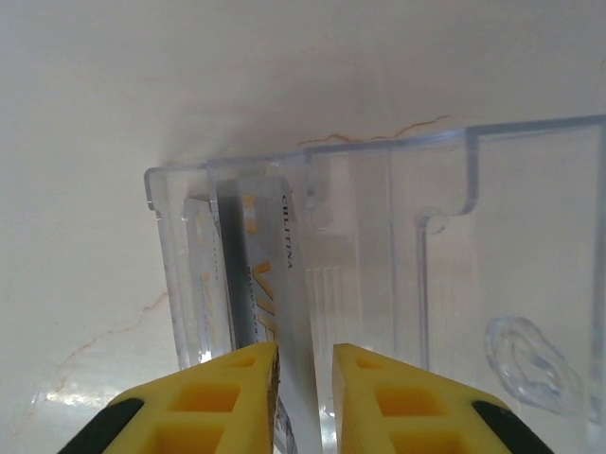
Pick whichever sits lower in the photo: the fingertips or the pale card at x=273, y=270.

the fingertips

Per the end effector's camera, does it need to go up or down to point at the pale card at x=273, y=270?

up

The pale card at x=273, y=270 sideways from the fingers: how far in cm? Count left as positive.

0.9

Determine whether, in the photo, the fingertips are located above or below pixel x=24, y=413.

above

